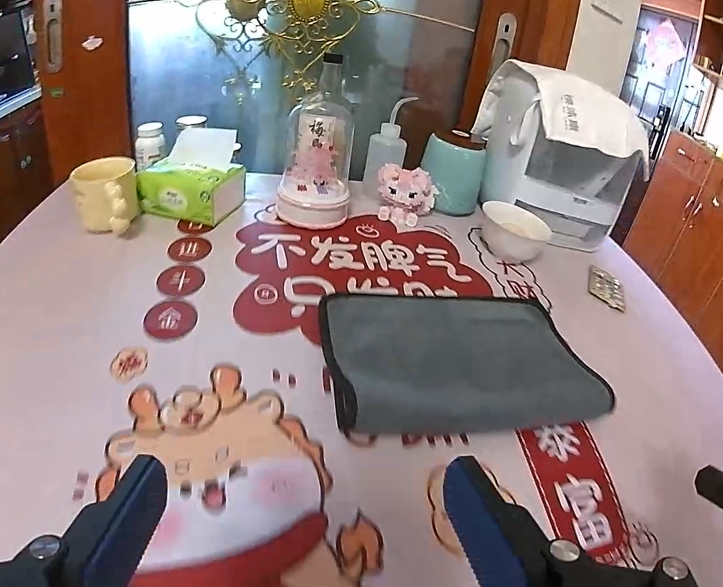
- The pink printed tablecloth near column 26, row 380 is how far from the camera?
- Around 29 cm.
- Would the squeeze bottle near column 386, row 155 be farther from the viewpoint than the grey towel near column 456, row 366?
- Yes.
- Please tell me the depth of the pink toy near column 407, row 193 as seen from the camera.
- Around 63 cm.
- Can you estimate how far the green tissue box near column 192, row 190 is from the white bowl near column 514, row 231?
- Around 47 cm.
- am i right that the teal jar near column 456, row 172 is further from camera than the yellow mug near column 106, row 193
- Yes.
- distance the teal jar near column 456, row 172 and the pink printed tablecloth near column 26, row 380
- Around 66 cm.
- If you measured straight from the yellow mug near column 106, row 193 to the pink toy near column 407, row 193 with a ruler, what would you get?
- Around 42 cm.
